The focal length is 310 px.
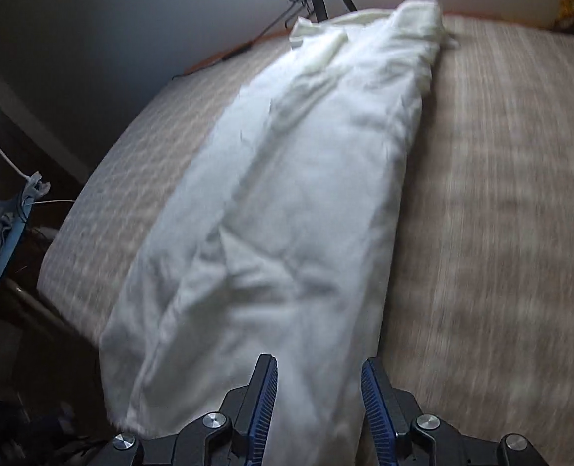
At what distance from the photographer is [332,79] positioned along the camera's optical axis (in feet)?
0.762

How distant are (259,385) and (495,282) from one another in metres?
0.123

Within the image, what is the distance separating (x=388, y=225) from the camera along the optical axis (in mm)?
145

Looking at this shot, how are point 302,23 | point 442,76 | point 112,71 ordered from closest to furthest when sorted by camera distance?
point 442,76 < point 302,23 < point 112,71

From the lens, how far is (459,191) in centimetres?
16.3

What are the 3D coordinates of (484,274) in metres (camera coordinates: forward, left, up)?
(0.132, -0.100, -0.018)

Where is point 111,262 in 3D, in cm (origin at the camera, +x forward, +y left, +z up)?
(28.9, 18.8, -2.5)

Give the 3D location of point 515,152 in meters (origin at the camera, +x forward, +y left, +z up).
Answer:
(0.160, -0.150, 0.061)

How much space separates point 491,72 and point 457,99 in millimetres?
65

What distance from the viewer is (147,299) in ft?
0.636

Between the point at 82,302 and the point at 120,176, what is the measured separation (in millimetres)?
192

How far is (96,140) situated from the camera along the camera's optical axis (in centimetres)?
124.9

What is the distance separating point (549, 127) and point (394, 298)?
0.597ft

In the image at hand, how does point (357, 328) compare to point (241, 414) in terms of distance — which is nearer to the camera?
point (241, 414)

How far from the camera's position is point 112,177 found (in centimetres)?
41.3

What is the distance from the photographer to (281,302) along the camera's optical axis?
150mm

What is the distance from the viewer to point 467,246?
144 millimetres

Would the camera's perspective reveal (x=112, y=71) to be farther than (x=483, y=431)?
Yes

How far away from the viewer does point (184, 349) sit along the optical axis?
15.6cm

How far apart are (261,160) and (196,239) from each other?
0.213 feet

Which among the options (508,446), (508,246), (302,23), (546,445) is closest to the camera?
(508,446)

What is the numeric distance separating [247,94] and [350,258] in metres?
0.222

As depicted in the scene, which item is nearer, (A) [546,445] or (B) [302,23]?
(A) [546,445]
